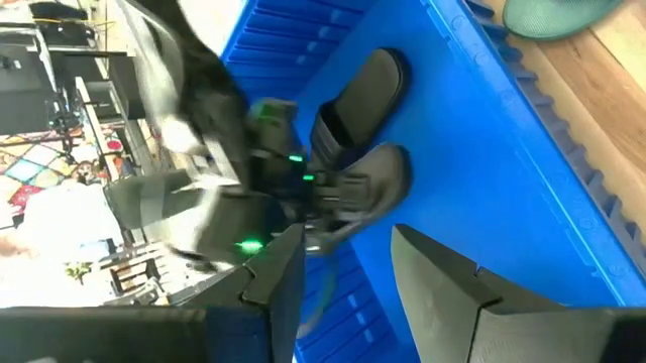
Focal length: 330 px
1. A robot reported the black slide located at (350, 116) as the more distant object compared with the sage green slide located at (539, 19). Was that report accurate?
yes
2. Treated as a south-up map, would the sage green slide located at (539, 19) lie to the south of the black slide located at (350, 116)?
yes
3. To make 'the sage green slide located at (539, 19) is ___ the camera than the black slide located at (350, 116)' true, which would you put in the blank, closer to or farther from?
closer to
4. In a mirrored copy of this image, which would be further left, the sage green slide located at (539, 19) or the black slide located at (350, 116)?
the sage green slide
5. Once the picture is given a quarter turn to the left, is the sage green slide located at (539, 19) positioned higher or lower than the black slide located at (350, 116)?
higher
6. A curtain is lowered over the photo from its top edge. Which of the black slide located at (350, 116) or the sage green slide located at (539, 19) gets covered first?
the sage green slide
